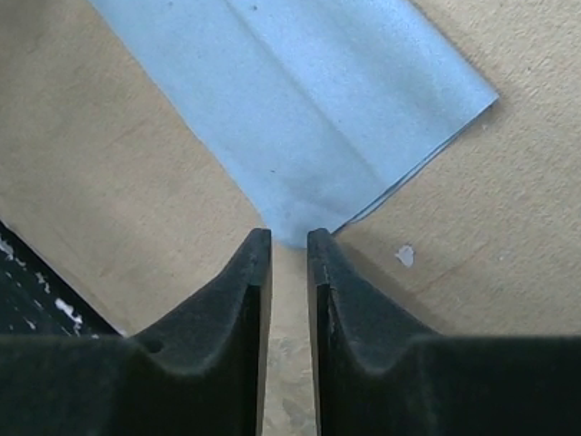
- the light blue cloth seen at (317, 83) fingertip range (cm): 4.2
